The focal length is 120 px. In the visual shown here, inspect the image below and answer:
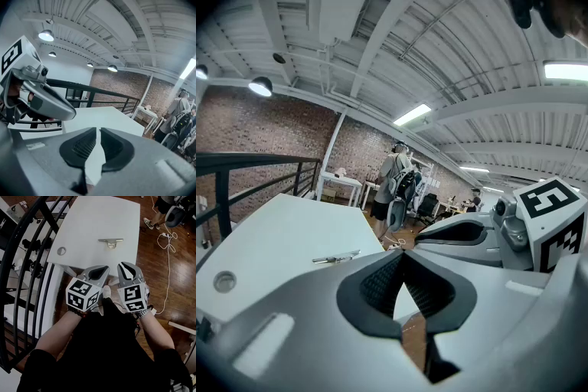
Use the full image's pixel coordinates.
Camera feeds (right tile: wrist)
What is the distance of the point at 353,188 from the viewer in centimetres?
280.4

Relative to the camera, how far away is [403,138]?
351.0cm

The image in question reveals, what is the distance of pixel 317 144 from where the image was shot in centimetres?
263.5

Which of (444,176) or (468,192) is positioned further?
(468,192)

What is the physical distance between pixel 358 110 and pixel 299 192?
8.332 feet

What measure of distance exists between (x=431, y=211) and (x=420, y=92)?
121.01 inches

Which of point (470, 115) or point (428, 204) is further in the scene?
point (428, 204)

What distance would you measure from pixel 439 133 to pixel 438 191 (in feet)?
8.35

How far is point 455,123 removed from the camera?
7.781 ft

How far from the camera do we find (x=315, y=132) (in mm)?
2510

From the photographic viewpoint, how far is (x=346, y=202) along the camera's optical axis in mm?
3185

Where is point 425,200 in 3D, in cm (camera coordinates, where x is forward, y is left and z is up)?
(370.6, -112.3, -14.3)

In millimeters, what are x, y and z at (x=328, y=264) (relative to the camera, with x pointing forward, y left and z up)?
(345, 223, -235)

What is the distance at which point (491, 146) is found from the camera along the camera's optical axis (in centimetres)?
230.4

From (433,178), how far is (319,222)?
4603 mm

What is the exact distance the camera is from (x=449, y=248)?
4.82 inches

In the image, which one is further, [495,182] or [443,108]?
[495,182]
